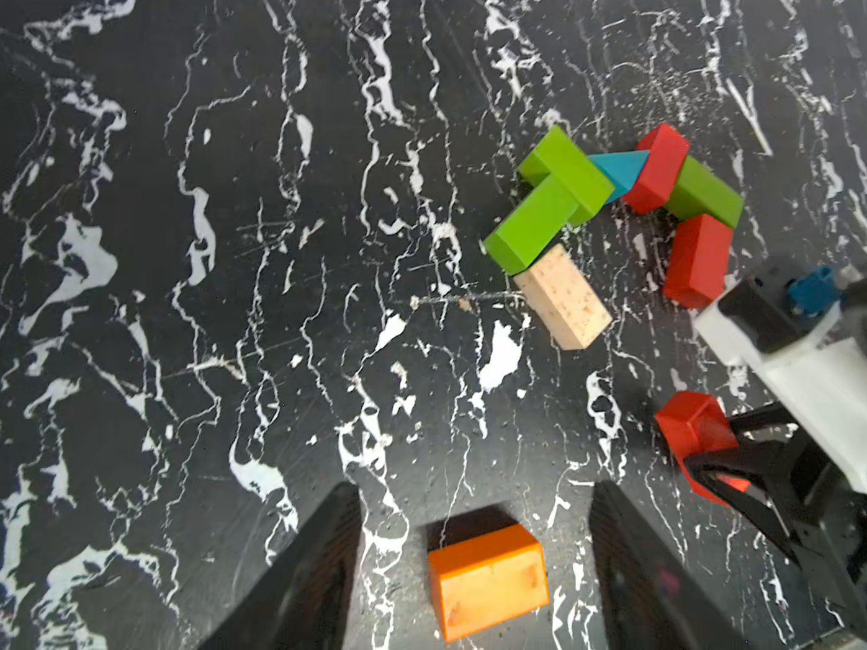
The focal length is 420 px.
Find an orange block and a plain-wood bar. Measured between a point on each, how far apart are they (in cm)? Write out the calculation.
Orange block: pixel (485, 580), depth: about 21.4 cm
Plain-wood bar: pixel (563, 295), depth: about 26.3 cm
Difference across the image: about 14.4 cm
Depth difference = 26.3 - 21.4 = 4.9 cm
Total distance = sqrt(difference across the image^2 + depth difference^2) = sqrt(14.4^2 + 4.9^2) = 15.2 cm
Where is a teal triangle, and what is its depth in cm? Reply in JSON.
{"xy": [621, 174], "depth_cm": 29.4}
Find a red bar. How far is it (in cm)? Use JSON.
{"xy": [659, 167], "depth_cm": 30.8}
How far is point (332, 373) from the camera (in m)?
0.240
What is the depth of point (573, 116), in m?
0.329
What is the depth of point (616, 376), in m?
0.296
